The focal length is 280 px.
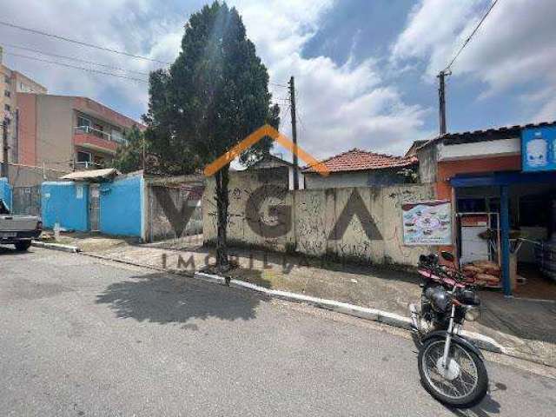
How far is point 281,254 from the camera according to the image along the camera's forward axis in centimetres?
829

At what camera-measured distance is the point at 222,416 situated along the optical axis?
2.16m

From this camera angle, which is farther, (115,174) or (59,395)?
(115,174)

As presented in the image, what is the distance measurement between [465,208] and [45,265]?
35.7 ft

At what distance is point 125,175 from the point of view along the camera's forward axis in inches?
457

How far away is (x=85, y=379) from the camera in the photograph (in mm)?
2545

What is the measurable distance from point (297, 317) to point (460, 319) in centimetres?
229

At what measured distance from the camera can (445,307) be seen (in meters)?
2.89

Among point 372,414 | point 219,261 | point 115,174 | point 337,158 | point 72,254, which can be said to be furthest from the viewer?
point 337,158

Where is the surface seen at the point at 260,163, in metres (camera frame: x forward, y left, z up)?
(7.85, 0.51, 1.27)

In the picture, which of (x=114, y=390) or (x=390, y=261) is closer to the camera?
(x=114, y=390)

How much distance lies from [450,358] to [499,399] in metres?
0.57

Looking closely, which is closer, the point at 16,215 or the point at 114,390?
the point at 114,390

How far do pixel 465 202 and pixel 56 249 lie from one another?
12832 millimetres

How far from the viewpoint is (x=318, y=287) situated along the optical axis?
18.7 ft

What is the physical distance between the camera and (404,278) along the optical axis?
248 inches

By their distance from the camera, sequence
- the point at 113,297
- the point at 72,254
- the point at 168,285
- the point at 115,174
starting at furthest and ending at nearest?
the point at 115,174, the point at 72,254, the point at 168,285, the point at 113,297

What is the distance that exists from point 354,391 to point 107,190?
1289 cm

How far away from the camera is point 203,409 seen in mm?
2227

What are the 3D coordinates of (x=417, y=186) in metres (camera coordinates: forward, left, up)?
(6.46, -3.26, 0.52)

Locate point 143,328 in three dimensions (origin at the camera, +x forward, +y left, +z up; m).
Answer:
(3.66, 1.78, -1.59)

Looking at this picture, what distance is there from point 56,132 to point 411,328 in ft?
103

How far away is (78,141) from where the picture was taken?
80.9 feet
